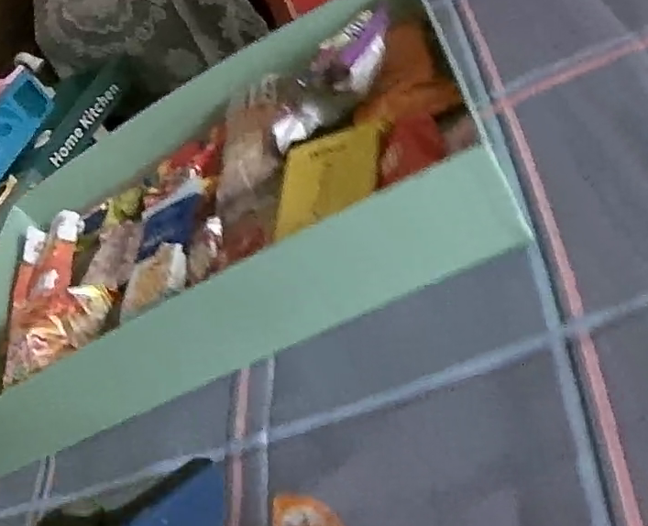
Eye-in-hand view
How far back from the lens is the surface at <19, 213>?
0.550 m
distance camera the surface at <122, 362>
0.336 m
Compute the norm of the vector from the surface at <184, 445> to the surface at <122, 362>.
0.052 m
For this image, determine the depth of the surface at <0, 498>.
0.395 m
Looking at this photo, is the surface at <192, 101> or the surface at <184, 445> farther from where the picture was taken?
The surface at <192, 101>
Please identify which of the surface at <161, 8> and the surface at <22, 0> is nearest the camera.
The surface at <161, 8>
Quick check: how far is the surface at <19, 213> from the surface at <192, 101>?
0.189 m
